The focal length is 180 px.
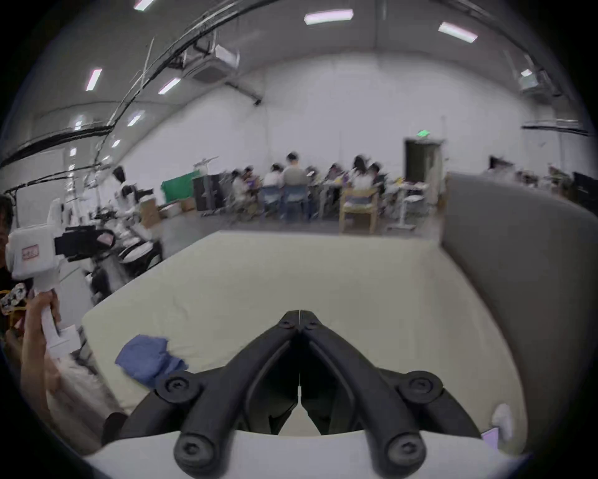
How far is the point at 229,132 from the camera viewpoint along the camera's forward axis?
6.004 metres

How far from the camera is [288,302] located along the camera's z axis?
2.248 feet

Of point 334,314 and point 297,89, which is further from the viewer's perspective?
point 297,89

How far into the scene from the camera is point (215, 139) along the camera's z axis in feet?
20.573

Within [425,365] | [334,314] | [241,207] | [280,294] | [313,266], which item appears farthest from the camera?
[241,207]

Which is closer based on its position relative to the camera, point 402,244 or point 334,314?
point 334,314

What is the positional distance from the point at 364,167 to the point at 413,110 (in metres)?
4.205

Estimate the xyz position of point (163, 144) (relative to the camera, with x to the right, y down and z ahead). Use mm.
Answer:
(-7621, -5380, 7118)

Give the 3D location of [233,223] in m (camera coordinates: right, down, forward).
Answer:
(-1.553, -0.384, 4.034)

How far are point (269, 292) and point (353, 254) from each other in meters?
0.551

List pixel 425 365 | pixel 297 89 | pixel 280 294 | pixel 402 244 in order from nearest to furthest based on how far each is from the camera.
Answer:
pixel 425 365 < pixel 280 294 < pixel 402 244 < pixel 297 89

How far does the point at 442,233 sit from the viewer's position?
0.996 metres

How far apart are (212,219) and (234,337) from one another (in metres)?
5.002

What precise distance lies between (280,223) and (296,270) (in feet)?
9.251

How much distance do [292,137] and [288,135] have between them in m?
0.163

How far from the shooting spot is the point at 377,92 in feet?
13.264

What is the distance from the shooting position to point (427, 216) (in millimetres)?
3605

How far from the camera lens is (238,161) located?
635.1cm

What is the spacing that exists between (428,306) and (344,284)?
383 millimetres

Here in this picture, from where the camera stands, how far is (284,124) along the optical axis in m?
5.356

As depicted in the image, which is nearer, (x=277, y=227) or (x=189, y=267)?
(x=189, y=267)

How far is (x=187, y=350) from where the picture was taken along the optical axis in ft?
1.436

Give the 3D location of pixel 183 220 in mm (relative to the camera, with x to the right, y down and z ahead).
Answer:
(-3972, -656, 5308)
